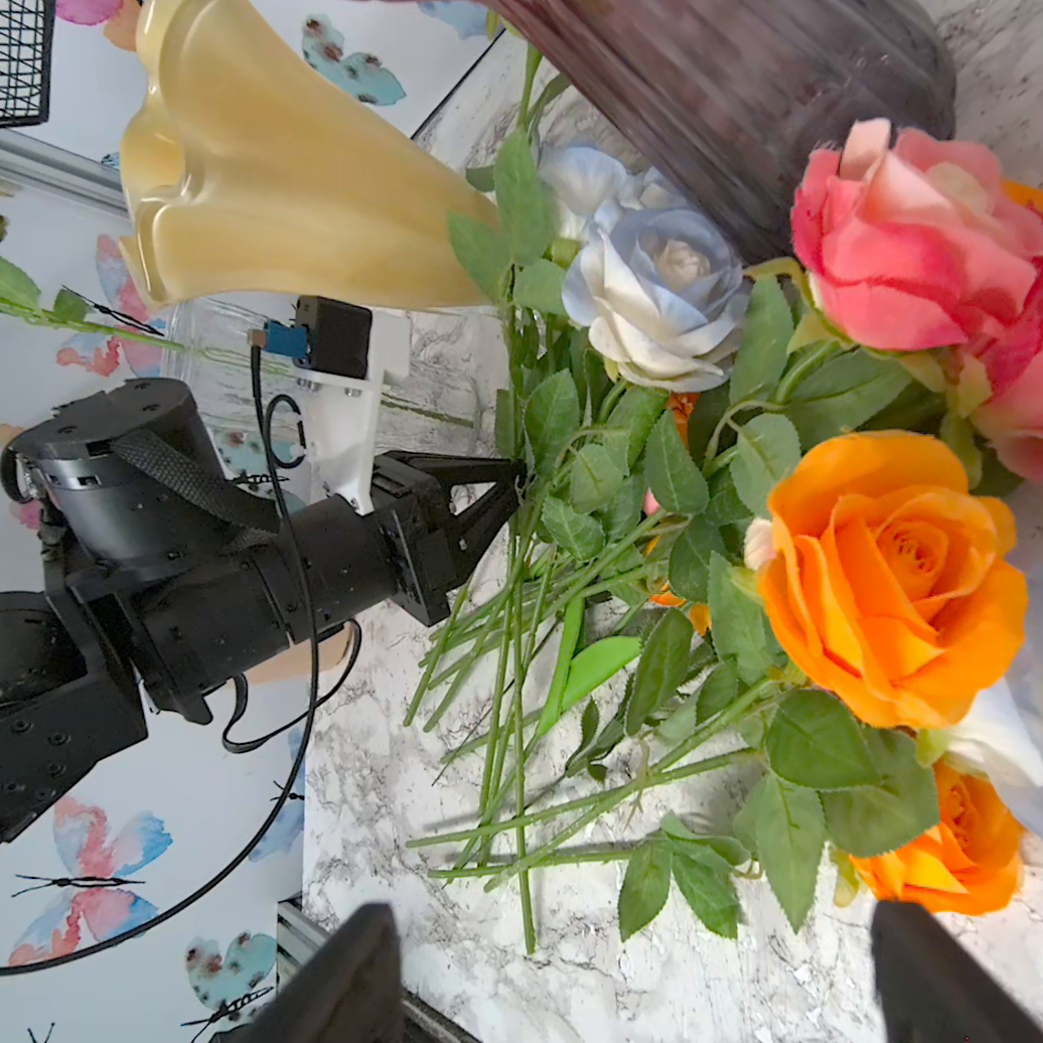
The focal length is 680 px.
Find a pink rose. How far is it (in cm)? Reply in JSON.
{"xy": [919, 251], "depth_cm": 18.4}
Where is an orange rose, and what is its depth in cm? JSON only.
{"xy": [892, 590], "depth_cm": 17.3}
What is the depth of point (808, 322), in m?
0.226
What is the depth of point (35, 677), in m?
0.240
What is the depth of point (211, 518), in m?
0.259
